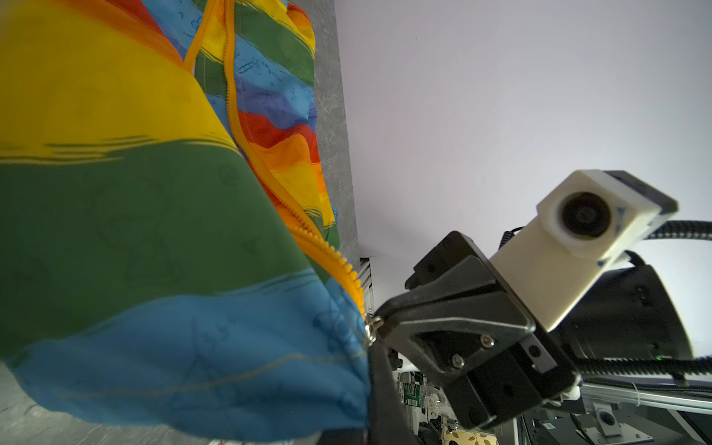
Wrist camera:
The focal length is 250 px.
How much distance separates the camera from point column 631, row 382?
About 23.0 inches.

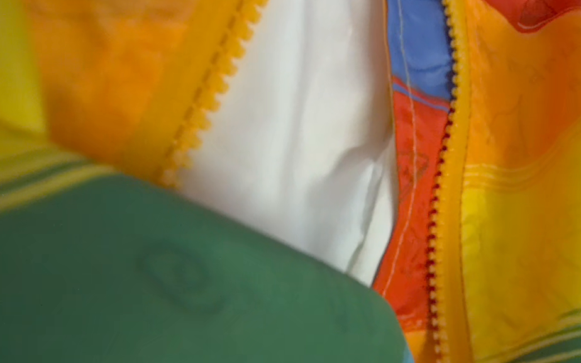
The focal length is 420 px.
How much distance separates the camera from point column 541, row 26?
About 5.6 inches.

